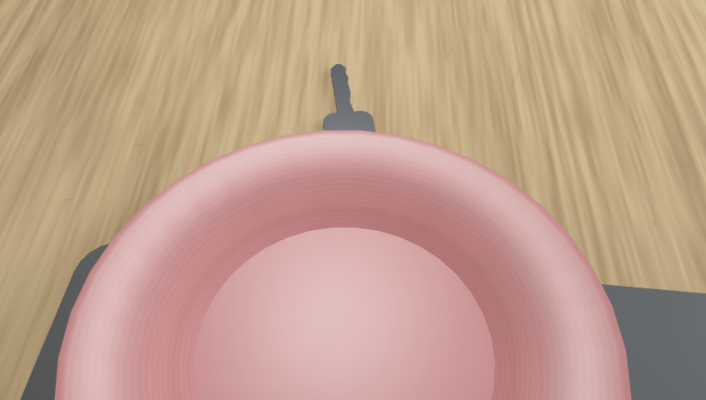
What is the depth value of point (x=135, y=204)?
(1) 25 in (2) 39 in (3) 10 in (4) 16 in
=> 3
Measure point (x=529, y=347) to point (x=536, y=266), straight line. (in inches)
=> 1 in
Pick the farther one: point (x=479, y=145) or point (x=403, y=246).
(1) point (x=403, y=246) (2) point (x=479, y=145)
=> 2
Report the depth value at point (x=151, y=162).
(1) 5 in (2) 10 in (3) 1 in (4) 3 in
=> 2
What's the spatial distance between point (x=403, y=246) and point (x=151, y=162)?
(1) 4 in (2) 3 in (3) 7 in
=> 1
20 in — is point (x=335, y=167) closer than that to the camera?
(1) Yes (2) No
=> 1
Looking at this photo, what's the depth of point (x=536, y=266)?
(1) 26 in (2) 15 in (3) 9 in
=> 3
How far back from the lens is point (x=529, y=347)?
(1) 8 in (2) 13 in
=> 1
